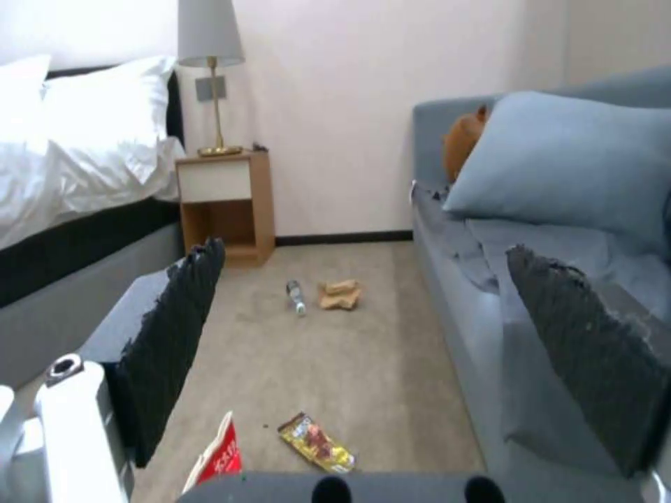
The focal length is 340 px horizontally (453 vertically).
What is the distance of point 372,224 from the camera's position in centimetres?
198.9

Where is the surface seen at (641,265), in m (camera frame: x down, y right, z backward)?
(0.015, 0.519, -0.571)

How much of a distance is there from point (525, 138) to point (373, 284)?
30.51 inches

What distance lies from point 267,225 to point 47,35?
1543 millimetres

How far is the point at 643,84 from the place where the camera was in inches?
42.69

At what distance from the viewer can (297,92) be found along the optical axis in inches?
74.99

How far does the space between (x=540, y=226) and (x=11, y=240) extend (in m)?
1.37

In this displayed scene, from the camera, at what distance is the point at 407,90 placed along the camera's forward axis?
1833mm

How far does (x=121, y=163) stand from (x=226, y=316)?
63.2 cm

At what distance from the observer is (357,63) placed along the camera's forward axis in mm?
1837

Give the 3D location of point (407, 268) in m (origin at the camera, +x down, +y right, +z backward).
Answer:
(0.056, 0.340, -1.616)

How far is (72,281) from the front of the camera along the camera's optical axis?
1153 mm

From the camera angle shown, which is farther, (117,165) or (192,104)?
(192,104)

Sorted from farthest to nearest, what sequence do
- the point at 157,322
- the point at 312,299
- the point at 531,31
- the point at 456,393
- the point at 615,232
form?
the point at 531,31 > the point at 312,299 > the point at 456,393 > the point at 615,232 > the point at 157,322

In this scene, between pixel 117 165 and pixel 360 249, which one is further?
pixel 360 249

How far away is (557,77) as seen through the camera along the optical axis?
5.691 ft

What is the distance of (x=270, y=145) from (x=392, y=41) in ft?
2.61

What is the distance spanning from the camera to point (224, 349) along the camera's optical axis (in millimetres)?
1110

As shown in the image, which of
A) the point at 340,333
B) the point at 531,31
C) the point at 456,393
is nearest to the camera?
the point at 456,393

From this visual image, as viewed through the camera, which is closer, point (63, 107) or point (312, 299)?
point (312, 299)

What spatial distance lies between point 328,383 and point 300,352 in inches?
6.49

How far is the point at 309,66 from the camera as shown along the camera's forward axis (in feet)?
6.14

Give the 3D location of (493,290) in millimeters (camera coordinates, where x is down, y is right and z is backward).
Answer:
(45, 248, -533)
